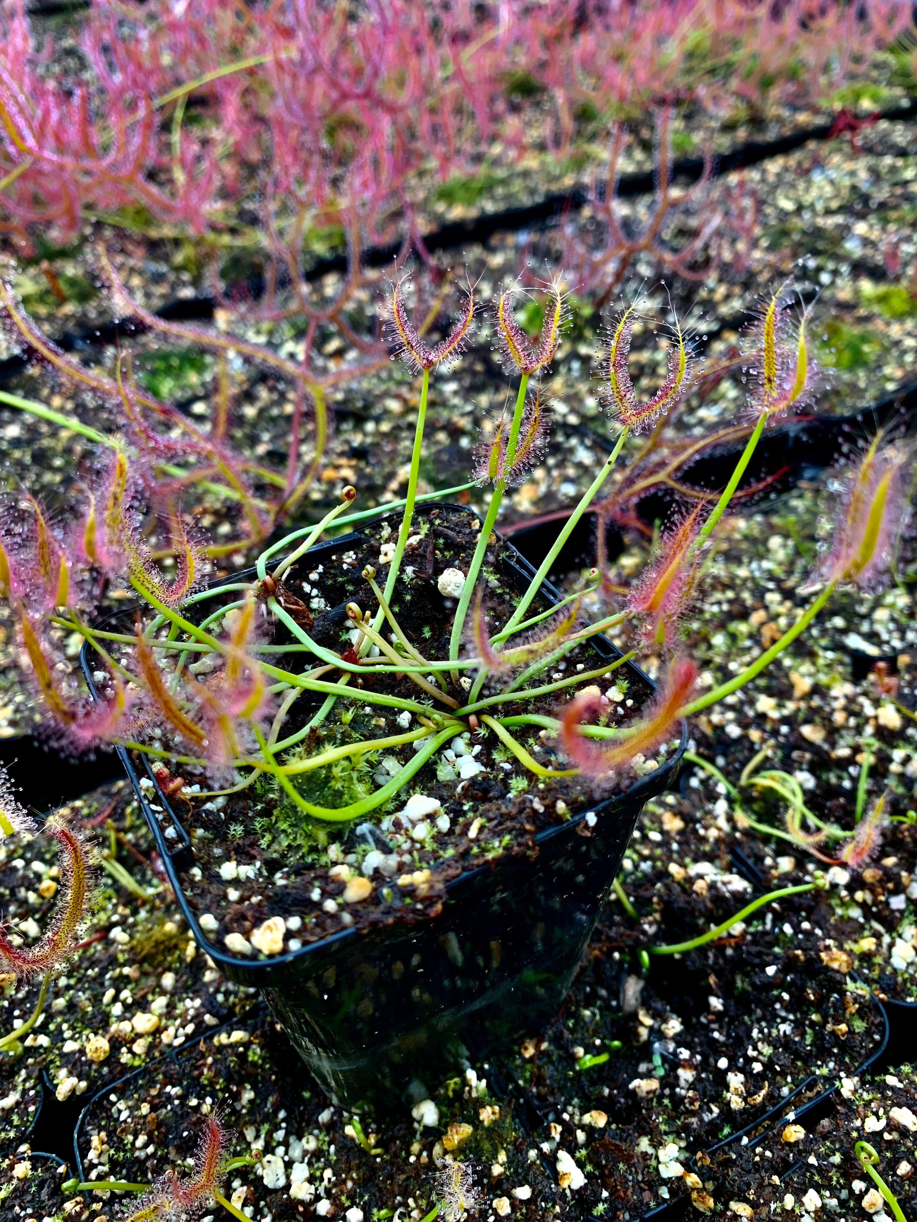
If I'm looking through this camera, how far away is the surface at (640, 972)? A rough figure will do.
Roughly 25 centimetres
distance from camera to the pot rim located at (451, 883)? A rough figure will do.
Roughly 17 centimetres
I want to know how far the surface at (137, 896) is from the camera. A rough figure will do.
Roughly 26 centimetres
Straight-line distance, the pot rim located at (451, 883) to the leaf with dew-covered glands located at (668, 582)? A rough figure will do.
Roughly 6 centimetres
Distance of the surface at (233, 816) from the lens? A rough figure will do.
Roughly 19 centimetres
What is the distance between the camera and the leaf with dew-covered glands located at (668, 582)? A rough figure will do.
Roughly 18 centimetres
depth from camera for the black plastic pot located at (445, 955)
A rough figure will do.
Roughly 19 centimetres
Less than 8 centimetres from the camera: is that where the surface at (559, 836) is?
No
